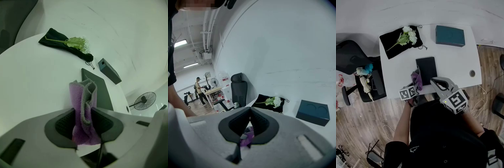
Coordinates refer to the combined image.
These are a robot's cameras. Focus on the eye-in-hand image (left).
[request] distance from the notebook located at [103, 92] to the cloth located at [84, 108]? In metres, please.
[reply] It comes to 0.157 m.
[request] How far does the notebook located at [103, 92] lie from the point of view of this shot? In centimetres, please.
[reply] The camera is 23.1 cm from the notebook located at [103, 92].
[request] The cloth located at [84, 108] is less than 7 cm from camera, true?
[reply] Nope
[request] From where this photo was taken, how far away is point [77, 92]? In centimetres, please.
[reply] Its depth is about 11.0 cm.
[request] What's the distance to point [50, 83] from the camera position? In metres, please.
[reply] Roughly 0.122 m.
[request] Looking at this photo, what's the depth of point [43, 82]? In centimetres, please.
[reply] I'd say 11.2 cm.
